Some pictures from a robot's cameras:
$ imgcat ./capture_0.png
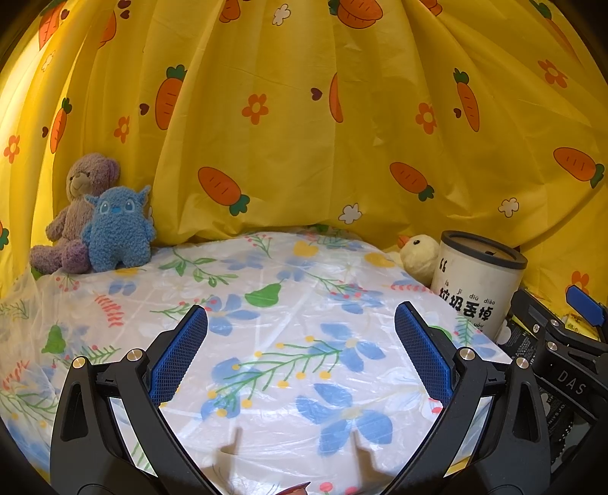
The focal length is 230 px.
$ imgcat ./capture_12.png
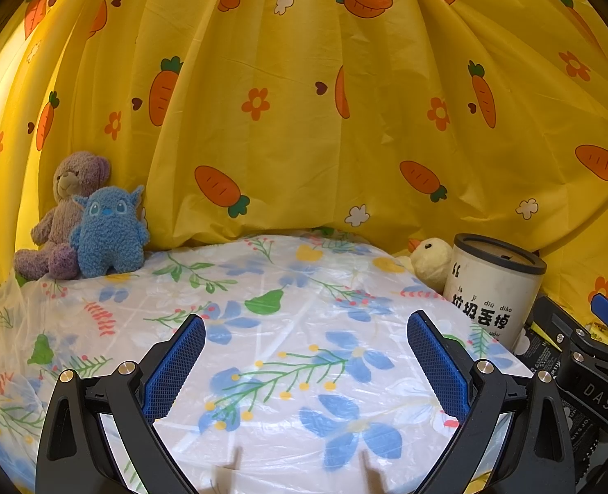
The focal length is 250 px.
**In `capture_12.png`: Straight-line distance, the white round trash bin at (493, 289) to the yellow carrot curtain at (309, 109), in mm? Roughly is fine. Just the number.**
500

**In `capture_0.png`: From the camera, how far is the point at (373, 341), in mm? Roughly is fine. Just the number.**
296

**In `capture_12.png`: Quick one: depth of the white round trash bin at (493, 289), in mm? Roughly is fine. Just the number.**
324

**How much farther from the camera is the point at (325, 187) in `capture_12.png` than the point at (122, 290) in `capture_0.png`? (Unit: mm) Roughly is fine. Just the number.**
211

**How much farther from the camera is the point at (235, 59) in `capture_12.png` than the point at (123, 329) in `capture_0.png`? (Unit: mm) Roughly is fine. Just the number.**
215

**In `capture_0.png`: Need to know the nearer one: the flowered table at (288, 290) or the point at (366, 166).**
flowered table at (288, 290)

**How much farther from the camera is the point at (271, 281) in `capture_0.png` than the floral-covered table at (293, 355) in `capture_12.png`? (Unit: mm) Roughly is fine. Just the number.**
156

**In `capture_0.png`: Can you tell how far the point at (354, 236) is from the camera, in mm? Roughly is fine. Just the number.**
678

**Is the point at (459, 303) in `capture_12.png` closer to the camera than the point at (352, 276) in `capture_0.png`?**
Yes.

